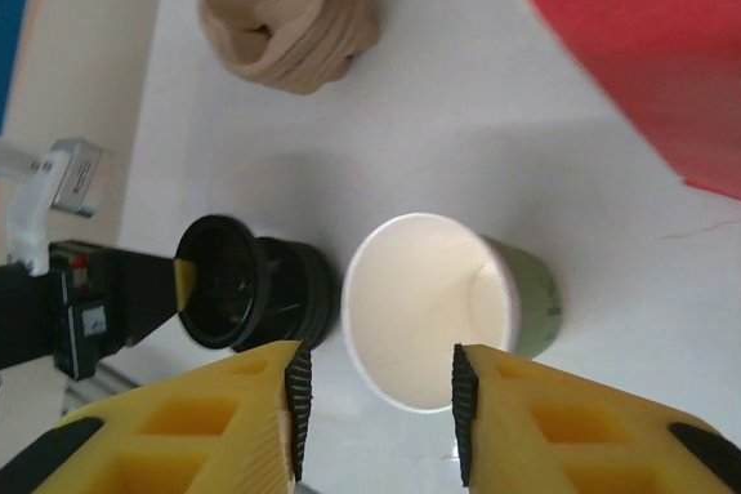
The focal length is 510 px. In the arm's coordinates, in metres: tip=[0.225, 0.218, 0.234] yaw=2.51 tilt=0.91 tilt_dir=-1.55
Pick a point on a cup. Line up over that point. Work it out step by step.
Cup: pixel (436, 307)
Spot straight below the gripper: (642, 320)
Gap right in the picture ≈ -0.104 m
Gap up in the picture ≈ 0.005 m
Picture right, in the arm's axes = (cos(yaw), sin(yaw)) = (cos(2.51), sin(2.51)) = (-0.807, 0.590)
Picture up, in the arm's axes = (-sin(yaw), cos(yaw)) = (-0.590, -0.807)
Move = gap right · picture right + gap up · picture up = -0.104 · (-0.807, 0.590) + 0.005 · (-0.590, -0.807) = (0.081, -0.065) m
Target = tip + move = (0.225, 0.218) + (0.081, -0.065) = (0.306, 0.153) m
Distance to move = √(0.081² + (-0.065)²) = 0.104 m
Lined up to begin with (within 0.02 m)? 0.104 ≥ 0.02, so no
